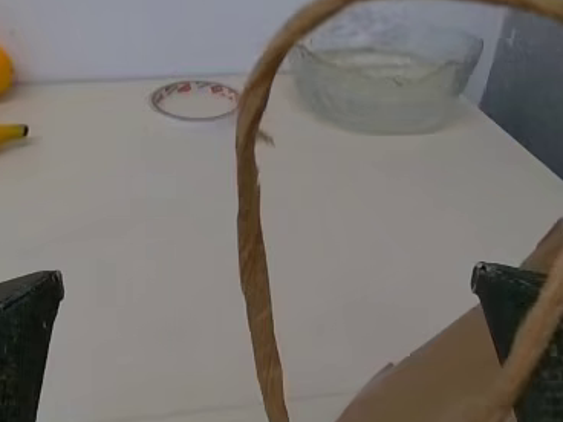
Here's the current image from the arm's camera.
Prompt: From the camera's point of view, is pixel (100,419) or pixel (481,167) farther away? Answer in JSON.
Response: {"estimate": "pixel (481,167)"}

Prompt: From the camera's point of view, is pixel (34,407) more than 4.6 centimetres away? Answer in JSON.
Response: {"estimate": true}

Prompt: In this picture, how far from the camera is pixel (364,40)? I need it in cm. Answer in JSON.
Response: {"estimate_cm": 62.6}

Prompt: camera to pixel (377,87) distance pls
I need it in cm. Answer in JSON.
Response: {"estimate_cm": 52.7}

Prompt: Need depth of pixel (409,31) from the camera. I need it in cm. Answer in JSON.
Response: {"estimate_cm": 63.5}

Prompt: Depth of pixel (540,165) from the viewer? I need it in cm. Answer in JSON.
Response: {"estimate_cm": 53.0}

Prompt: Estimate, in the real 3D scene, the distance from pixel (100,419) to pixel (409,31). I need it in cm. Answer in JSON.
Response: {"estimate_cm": 50.7}

